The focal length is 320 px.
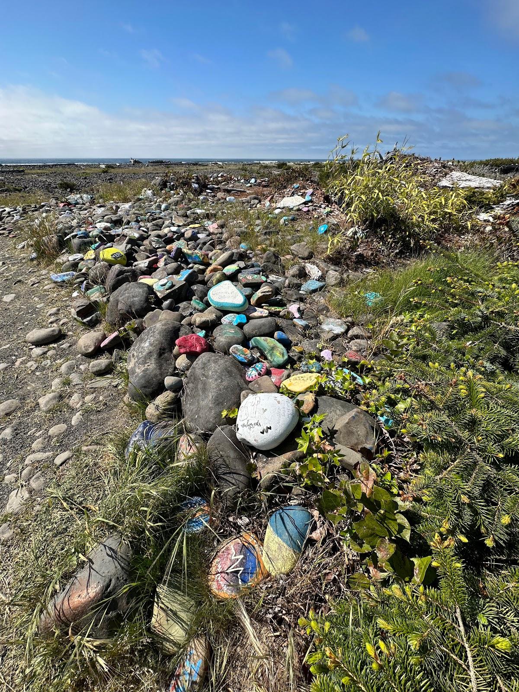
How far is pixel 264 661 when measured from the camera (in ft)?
4.38

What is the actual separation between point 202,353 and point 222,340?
0.68ft

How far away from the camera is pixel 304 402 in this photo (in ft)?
6.97

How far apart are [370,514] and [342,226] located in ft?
14.8

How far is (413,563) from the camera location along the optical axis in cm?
124

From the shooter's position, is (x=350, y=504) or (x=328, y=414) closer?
(x=350, y=504)

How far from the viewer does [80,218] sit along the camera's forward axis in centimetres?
635

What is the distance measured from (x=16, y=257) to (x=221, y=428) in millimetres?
5805

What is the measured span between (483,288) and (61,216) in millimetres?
7507

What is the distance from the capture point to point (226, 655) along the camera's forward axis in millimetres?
1372

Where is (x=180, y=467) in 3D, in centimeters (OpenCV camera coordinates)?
(-46, 71, 189)

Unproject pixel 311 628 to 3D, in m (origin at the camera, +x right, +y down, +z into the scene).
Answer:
(0.19, 1.04, 1.19)

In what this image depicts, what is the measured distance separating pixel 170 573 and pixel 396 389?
5.05 ft

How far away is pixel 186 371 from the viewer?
255 centimetres

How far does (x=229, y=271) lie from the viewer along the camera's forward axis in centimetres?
364

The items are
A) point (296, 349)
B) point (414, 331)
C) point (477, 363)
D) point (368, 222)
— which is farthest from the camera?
point (368, 222)

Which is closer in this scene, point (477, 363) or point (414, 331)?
point (477, 363)

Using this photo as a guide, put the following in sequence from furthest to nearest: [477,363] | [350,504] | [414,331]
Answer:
[414,331] > [477,363] > [350,504]

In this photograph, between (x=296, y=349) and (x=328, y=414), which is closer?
(x=328, y=414)

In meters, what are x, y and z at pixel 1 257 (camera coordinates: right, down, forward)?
(-4.57, -1.57, 5.73)

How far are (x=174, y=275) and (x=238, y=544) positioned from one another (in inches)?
112

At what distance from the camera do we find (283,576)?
1.56 metres

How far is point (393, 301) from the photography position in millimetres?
3135
